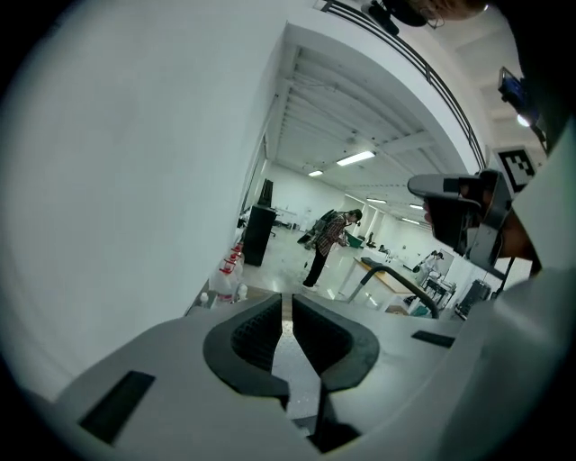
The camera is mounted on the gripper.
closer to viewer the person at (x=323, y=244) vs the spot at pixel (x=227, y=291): the spot at pixel (x=227, y=291)
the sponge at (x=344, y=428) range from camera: can't see any sponge
